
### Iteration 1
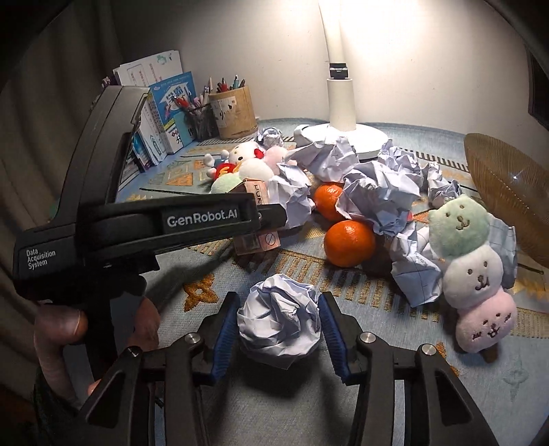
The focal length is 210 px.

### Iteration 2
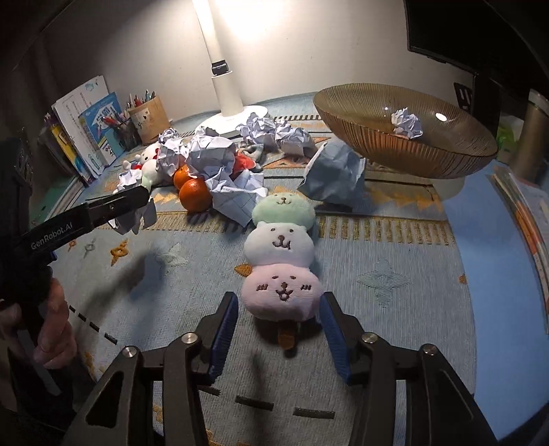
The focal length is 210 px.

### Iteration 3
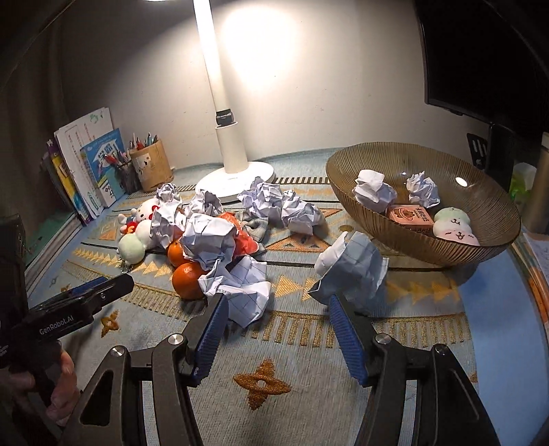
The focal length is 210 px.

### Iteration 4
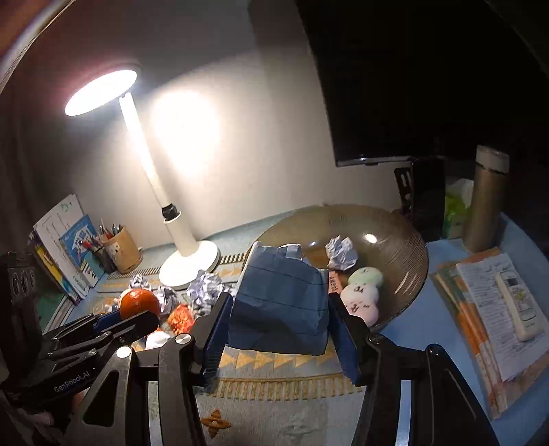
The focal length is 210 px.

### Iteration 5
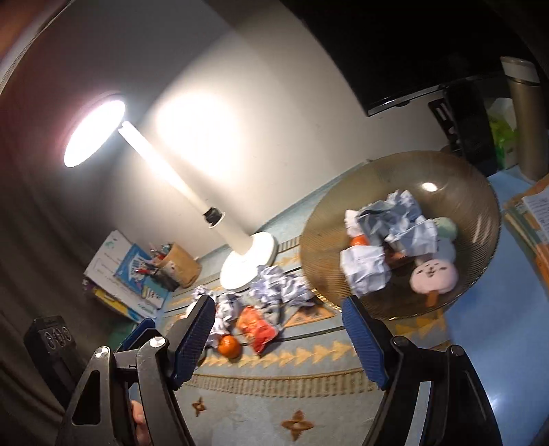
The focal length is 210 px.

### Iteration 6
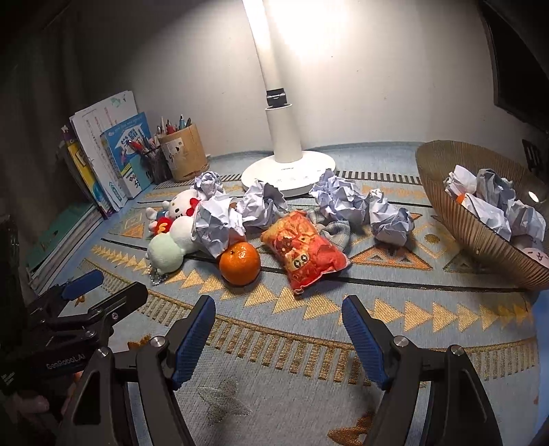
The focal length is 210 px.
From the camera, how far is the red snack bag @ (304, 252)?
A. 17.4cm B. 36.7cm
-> A
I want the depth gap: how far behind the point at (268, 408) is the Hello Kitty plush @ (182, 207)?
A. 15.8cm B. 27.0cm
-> A
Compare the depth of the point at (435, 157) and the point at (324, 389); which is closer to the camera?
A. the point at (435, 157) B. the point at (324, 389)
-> B
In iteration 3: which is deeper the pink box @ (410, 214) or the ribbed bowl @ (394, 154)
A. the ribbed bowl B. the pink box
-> A
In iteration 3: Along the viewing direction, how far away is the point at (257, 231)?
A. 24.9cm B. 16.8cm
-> A
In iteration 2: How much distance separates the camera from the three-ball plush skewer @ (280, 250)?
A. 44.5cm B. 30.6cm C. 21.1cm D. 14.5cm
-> D
